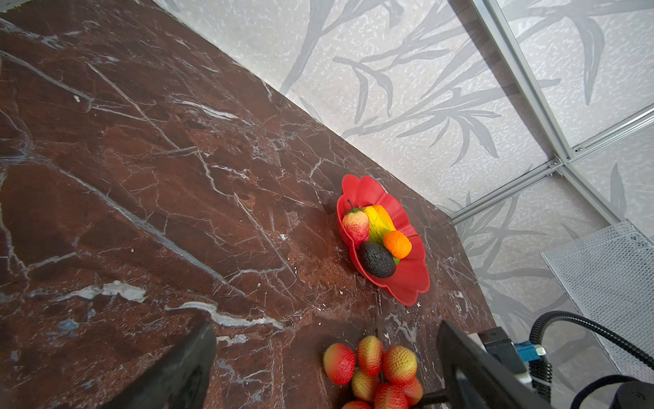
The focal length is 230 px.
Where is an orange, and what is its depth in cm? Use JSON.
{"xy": [396, 242], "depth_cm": 44.7}
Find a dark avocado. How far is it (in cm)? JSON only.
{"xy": [375, 257], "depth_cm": 39.4}
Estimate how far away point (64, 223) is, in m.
0.20
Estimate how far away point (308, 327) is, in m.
0.30
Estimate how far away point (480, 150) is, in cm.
73.4
